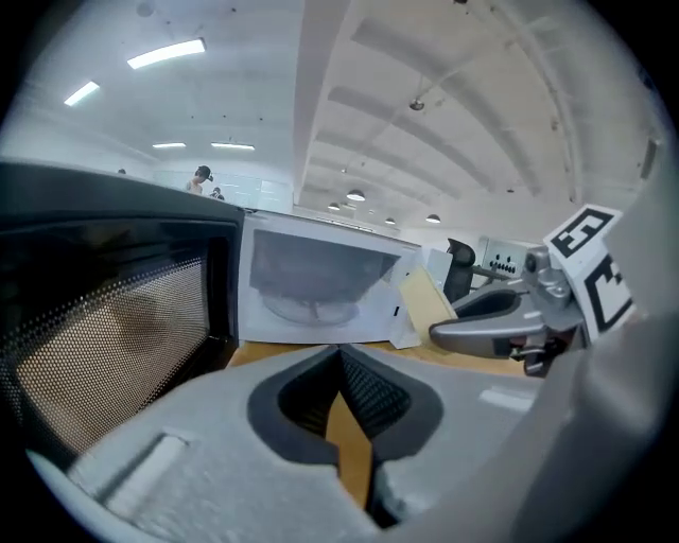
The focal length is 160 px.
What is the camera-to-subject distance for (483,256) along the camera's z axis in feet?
15.26

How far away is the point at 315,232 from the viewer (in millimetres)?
255

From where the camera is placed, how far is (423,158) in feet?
11.75

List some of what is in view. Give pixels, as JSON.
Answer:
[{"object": "glass turntable", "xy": [309, 309]}]

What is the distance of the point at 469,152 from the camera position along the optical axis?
8.745 feet

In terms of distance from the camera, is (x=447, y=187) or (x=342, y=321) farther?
(x=447, y=187)

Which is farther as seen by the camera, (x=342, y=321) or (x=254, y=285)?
(x=342, y=321)

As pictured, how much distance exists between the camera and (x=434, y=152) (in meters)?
3.16

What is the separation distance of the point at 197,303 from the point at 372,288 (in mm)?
354

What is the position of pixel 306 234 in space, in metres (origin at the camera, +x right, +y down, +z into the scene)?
(-0.051, -0.051, 0.252)

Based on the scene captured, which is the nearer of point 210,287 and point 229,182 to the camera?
point 210,287

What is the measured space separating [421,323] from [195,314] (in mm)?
258

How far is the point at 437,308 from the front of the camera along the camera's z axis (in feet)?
0.48

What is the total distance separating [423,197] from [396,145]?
9.499 ft

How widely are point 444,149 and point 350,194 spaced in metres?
2.69

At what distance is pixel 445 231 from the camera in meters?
5.65

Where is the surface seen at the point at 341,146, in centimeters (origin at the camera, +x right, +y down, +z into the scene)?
(9.7, -335.1, 386.4)

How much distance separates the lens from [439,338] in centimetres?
12.6
